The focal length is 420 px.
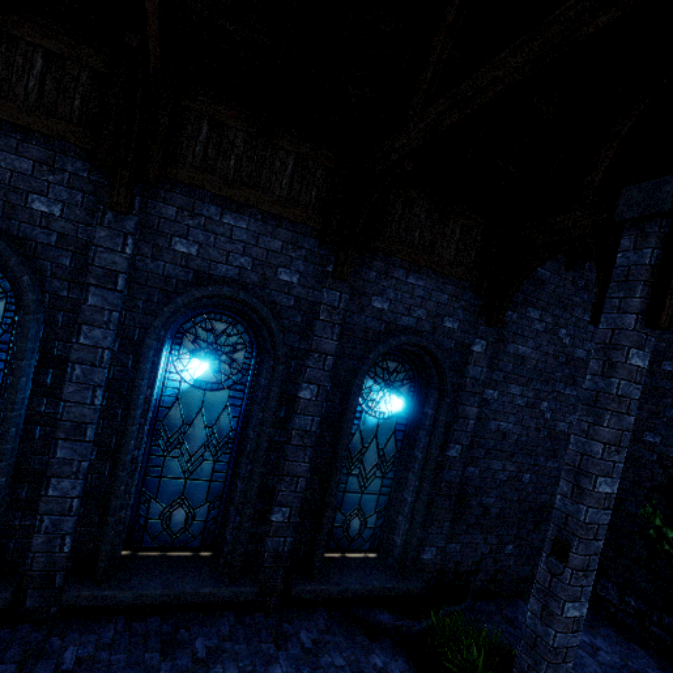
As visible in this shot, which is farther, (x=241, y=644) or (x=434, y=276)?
(x=434, y=276)

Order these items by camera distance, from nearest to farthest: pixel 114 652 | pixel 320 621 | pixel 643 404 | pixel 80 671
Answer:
pixel 80 671, pixel 114 652, pixel 320 621, pixel 643 404

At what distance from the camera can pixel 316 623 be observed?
6.23 metres

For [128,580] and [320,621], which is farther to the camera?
[320,621]

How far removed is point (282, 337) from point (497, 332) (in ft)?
13.3

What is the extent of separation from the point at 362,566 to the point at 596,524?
12.6 feet

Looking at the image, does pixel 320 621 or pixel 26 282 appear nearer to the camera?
pixel 26 282

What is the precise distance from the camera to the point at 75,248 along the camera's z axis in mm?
5183

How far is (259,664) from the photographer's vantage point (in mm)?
5204

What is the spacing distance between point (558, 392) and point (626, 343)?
3.78m

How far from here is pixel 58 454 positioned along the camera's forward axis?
5.14 meters

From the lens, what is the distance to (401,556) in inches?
280

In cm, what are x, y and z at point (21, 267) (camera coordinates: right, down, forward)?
(-352, -76, 479)

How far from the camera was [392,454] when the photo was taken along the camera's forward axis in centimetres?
748

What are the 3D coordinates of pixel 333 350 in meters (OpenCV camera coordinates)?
(-0.03, 0.24, 6.44)

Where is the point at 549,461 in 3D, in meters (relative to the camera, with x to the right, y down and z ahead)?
(4.43, 2.62, 8.45)

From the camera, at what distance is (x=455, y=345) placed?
7372 mm

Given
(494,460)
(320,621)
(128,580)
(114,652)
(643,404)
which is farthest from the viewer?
(643,404)

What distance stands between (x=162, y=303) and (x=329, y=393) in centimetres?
273

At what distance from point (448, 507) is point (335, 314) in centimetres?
420

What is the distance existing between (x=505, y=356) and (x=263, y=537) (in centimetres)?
532

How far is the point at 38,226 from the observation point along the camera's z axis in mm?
5039

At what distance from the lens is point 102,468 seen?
539 cm
